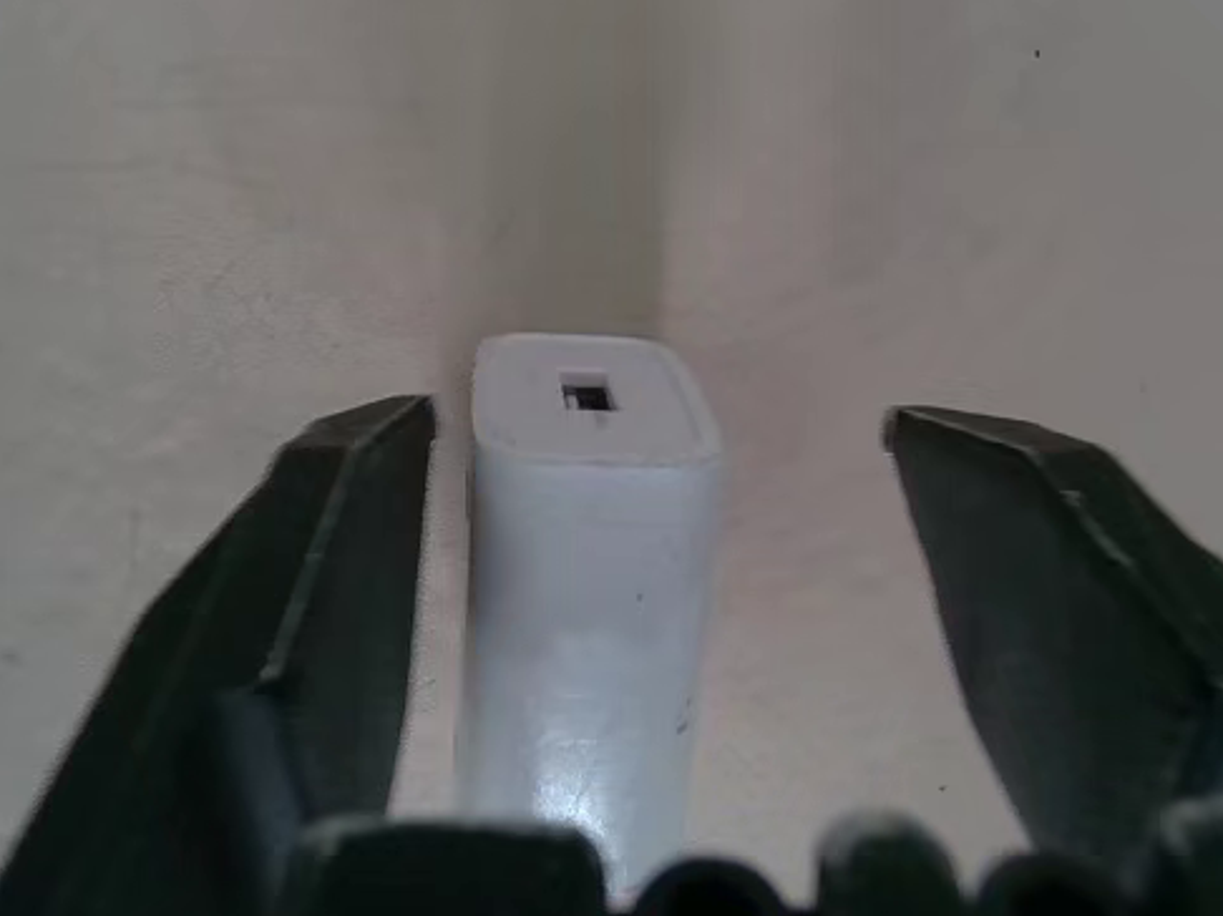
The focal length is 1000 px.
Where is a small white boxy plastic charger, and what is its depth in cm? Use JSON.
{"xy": [600, 464], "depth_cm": 8.6}
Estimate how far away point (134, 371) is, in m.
0.119
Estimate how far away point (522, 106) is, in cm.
11.4
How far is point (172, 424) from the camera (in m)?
0.121
